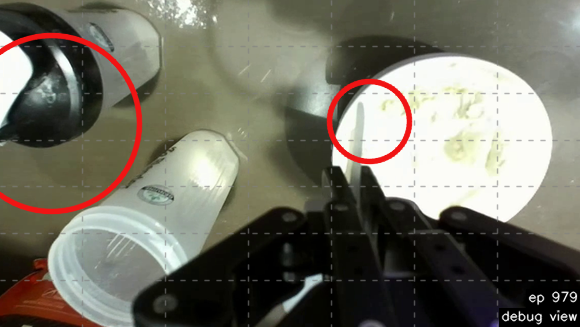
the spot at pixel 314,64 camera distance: 35 cm
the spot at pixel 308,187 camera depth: 41 cm
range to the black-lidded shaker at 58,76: 23 cm
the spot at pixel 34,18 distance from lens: 22 cm
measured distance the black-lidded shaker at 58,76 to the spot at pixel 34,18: 4 cm
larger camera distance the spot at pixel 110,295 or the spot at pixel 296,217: The spot at pixel 110,295
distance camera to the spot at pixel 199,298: 9 cm
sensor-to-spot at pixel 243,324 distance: 10 cm
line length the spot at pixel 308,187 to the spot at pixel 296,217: 29 cm
